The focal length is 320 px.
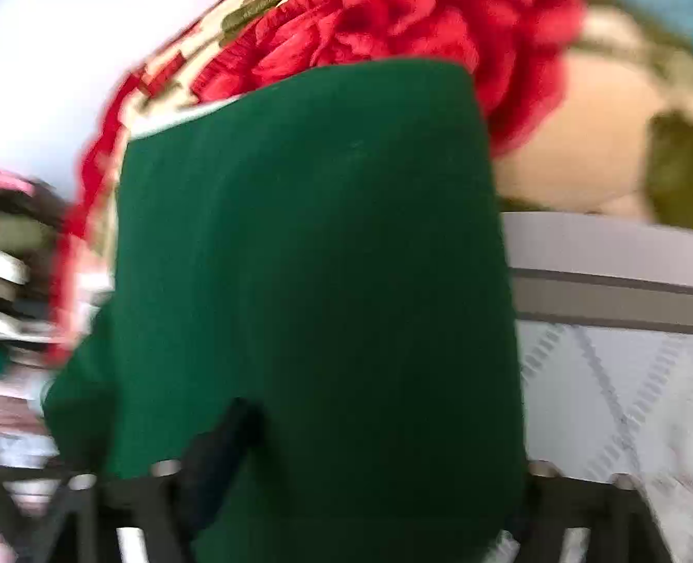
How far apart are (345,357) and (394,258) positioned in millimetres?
33

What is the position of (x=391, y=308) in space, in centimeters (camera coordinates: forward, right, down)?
(9.1, 1.3, 0.8)

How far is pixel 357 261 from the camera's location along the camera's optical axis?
0.10 metres

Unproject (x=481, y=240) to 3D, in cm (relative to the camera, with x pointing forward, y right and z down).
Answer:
(8.8, 4.0, -1.3)

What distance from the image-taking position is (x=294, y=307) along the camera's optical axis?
104 millimetres

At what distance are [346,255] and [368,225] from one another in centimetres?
1.2

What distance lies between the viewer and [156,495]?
0.06 m

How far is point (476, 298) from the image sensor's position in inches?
3.37

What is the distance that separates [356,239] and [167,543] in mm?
99

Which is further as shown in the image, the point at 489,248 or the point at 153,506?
the point at 489,248

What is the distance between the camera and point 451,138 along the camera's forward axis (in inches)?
3.75

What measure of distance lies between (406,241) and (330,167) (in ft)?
0.13

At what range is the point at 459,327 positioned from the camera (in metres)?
0.09

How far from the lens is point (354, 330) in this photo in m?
0.09

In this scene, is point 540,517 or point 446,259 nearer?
point 540,517

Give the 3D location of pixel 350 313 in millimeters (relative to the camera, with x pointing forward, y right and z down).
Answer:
(95, 1, 10)

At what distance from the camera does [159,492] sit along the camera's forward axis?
0.202 feet

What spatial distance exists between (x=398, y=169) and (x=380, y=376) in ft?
0.21

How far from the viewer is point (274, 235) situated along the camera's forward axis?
0.376 ft
